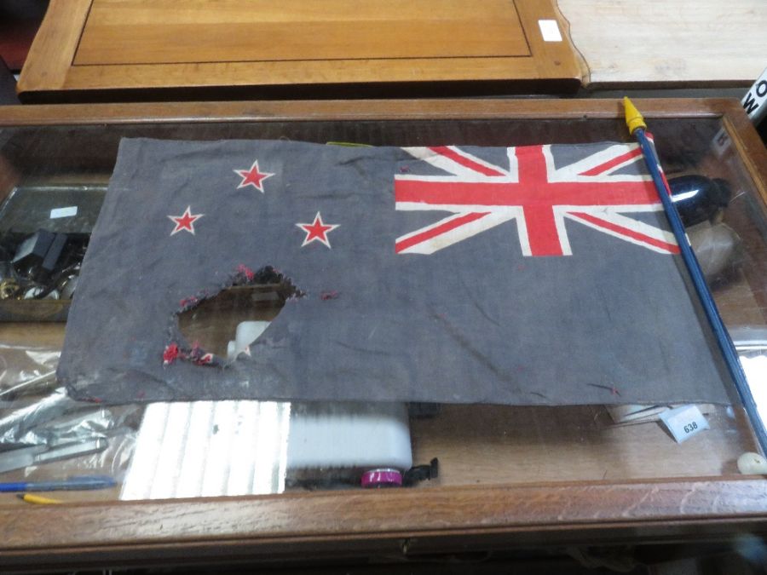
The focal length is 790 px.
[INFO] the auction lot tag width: 5.6 cm
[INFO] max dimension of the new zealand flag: 75.2 cm
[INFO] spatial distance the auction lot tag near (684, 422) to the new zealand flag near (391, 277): 39.4 cm
